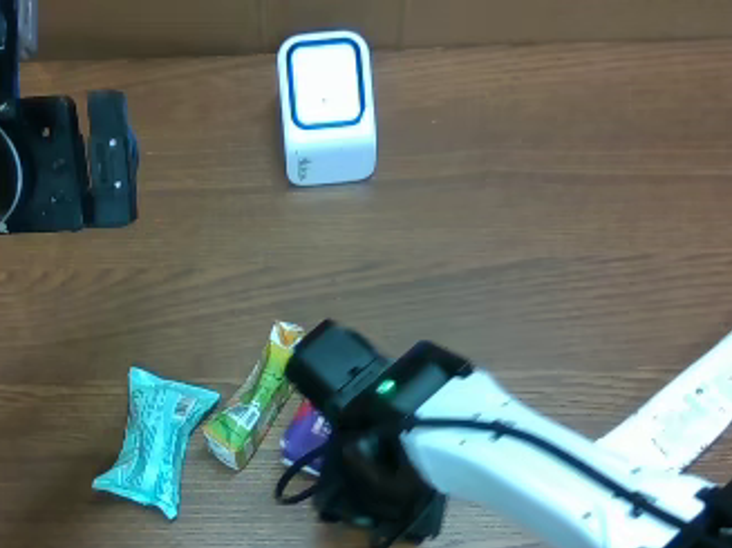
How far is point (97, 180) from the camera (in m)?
0.532
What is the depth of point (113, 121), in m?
0.528
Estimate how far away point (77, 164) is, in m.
0.510
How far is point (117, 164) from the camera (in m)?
0.528
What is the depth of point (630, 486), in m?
0.494
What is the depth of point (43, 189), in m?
0.516
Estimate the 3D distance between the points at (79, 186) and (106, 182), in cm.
2.2
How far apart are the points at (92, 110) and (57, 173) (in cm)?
4.2
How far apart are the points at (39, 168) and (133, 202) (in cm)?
5.0
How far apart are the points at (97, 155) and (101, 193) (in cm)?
1.9
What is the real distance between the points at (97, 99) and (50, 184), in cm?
5.2
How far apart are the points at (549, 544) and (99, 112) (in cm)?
32.6
